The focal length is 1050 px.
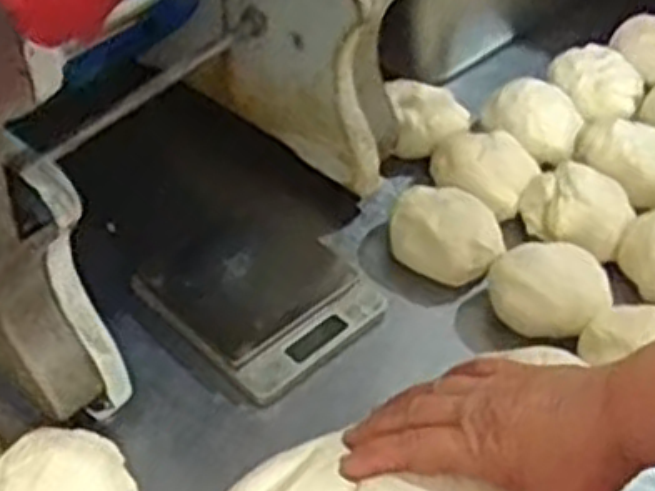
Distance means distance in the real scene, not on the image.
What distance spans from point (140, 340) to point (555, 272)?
252mm

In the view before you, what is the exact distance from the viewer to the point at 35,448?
1.780ft

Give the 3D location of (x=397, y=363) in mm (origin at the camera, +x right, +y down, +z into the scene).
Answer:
(42, 71, 625)

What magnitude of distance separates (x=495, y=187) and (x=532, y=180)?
0.025 meters

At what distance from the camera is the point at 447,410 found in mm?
521

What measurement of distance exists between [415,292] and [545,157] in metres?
0.139

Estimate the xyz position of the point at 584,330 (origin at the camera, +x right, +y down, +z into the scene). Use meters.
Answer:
(0.151, 0.050, 0.606)

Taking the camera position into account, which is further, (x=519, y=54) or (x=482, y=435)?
(x=519, y=54)

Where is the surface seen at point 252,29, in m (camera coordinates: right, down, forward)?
(-0.046, -0.134, 0.657)

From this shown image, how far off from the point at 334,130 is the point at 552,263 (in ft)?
0.528

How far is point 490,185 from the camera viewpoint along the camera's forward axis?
27.14 inches

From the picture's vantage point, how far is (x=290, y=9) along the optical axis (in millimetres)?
628

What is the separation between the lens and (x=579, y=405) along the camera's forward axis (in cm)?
47.3

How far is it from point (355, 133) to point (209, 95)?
0.134 m

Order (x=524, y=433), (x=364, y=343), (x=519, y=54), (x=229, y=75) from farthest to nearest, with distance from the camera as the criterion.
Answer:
(x=519, y=54), (x=229, y=75), (x=364, y=343), (x=524, y=433)

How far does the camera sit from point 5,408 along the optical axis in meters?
0.622

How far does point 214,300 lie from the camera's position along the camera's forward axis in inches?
25.06

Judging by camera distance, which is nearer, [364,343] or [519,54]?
[364,343]

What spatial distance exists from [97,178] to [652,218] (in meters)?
0.367

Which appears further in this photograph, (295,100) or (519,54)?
(519,54)

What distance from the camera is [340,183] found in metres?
0.700

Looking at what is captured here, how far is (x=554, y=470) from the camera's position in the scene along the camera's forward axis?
474 millimetres

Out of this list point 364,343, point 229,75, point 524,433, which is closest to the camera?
point 524,433
